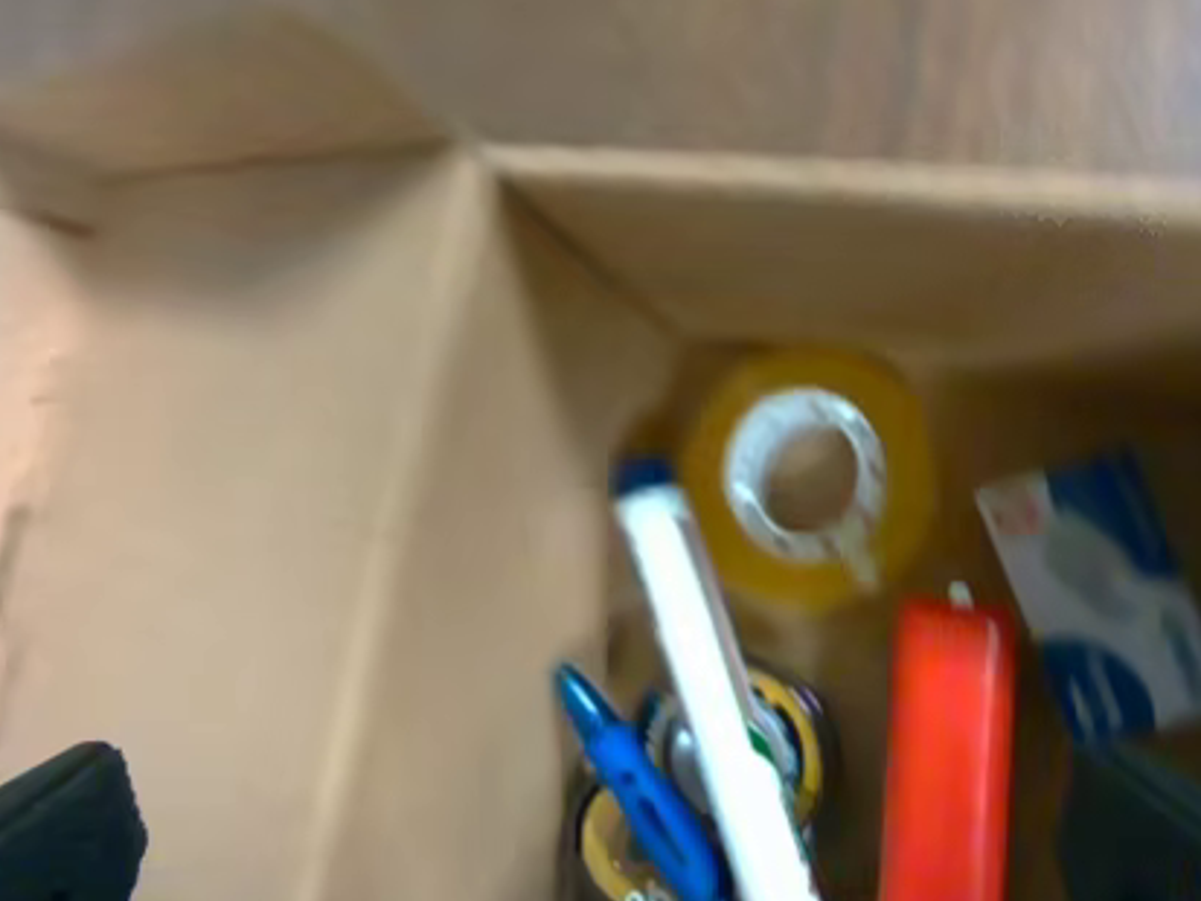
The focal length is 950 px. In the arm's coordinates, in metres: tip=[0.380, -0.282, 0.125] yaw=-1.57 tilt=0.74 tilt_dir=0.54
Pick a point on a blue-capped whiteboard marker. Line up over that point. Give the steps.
Blue-capped whiteboard marker: pixel (772, 873)
Where the gripper would land: (844, 693)
Error right in the picture ≈ -0.009 m
Error up in the picture ≈ -0.032 m
Picture right, in the arm's axes = (cos(yaw), sin(yaw)) = (cos(-1.57), sin(-1.57)) = (0.001, -1.000)
Picture up, in the arm's axes = (-sin(yaw), cos(yaw)) = (1.000, 0.001)
Move = error right × picture right + error up × picture up = -0.009 × (0.001, -1.000) + (-0.032) × (1.000, 0.001) = (-0.032, 0.009) m
Target = tip + move = (0.380, -0.282) + (-0.032, 0.009) = (0.348, -0.273) m
Distance to move = √((-0.032)² + 0.009²) = 0.033 m
Already lined up (within 0.02 m)? 0.033 ≥ 0.02, so no
